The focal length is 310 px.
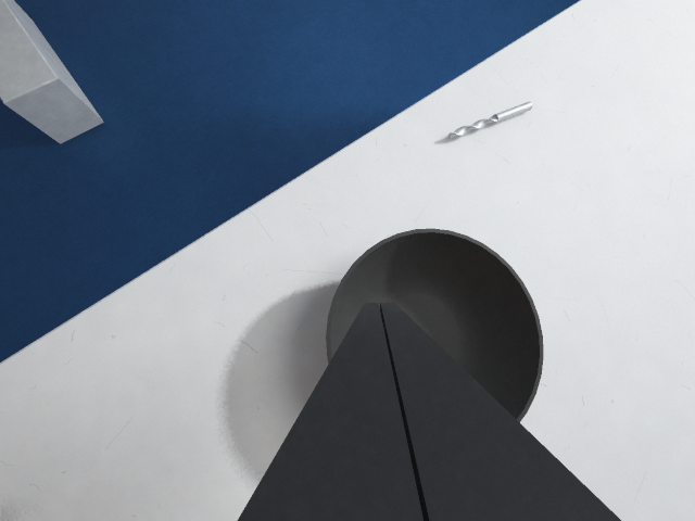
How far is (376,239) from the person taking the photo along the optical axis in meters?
0.265

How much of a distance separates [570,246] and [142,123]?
1.294 meters

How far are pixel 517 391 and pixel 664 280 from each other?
0.675 feet

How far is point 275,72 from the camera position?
3.830ft

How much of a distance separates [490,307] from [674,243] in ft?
0.720

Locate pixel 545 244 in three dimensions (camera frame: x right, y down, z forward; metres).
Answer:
(0.183, -0.015, 0.283)

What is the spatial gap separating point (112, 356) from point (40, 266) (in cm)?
105.2

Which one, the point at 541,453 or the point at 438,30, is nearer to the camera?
the point at 541,453

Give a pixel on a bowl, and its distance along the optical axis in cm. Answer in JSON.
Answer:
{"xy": [452, 307], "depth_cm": 25.6}

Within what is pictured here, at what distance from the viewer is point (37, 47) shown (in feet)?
2.869

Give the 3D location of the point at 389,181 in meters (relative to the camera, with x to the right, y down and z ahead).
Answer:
(0.038, -0.071, 0.277)

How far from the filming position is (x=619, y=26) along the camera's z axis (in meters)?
0.350

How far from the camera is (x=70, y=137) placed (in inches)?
40.01

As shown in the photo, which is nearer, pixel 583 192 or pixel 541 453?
pixel 541 453

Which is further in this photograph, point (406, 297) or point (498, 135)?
point (498, 135)

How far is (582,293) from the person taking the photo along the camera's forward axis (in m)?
0.278

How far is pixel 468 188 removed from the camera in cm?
28.5

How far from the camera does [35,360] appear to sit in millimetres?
217
